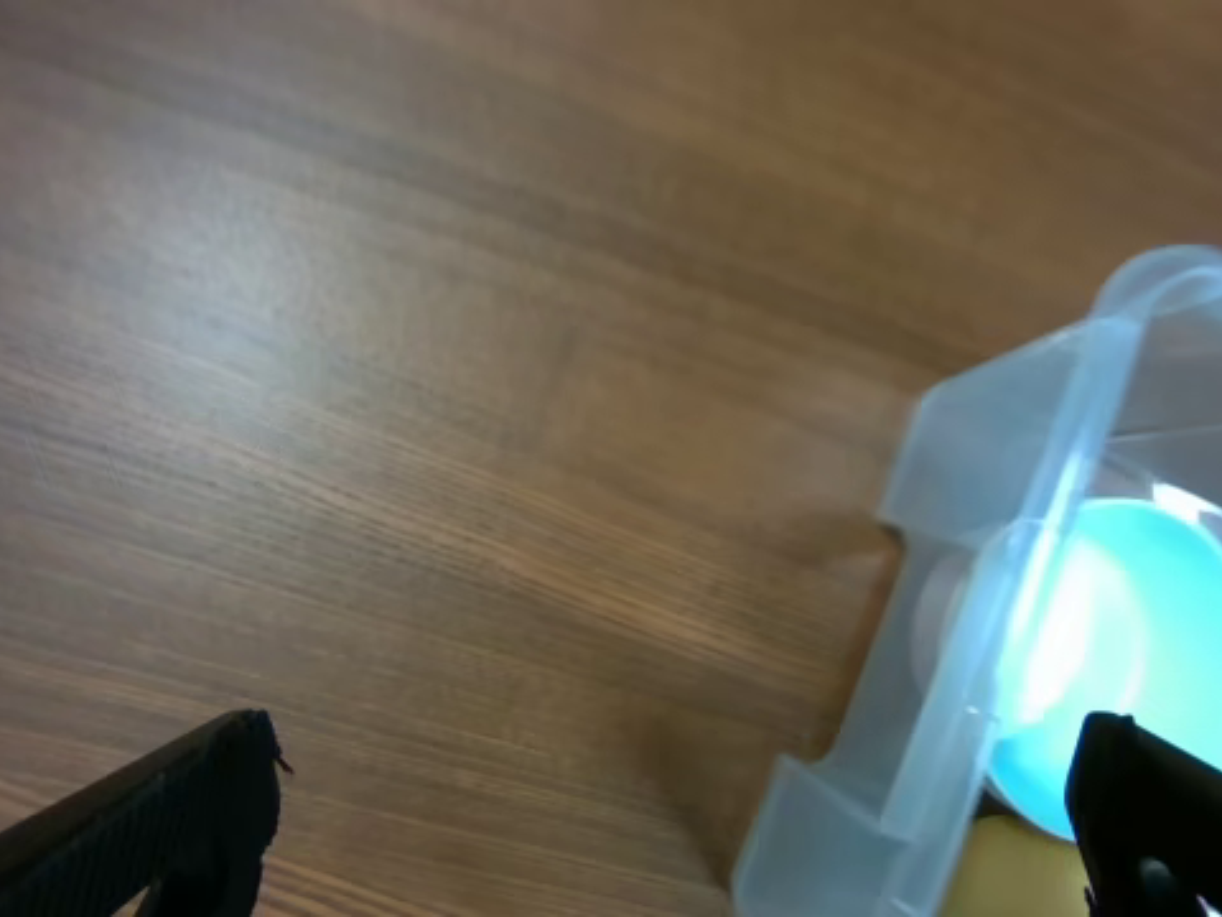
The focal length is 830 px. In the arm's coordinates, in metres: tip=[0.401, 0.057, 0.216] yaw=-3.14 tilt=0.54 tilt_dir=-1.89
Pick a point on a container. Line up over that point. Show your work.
Container: pixel (1213, 403)
Where the gripper would land: (565, 578)
Gap right in the image ~ 0.217 m
Gap up in the image ~ 0.066 m
Image right, in the arm's axes = (cos(yaw), sin(yaw)) = (cos(-3.14), sin(-3.14)) = (-1.000, -0.002)
Image up, in the arm's axes = (-sin(yaw), cos(yaw)) = (0.002, -1.000)
Move = gap right * image right + gap up * image up = 0.217 * (-1.000, -0.002) + 0.066 * (0.002, -1.000) = (-0.217, -0.066) m
New position = tip + move = (0.401, 0.057) + (-0.217, -0.066) = (0.184, -0.009) m
Length of the move = sqrt((-0.217)**2 + (-0.066)**2) = 0.227 m
Lined up before moving (within 0.02 m)? 0.227 >= 0.02, so no
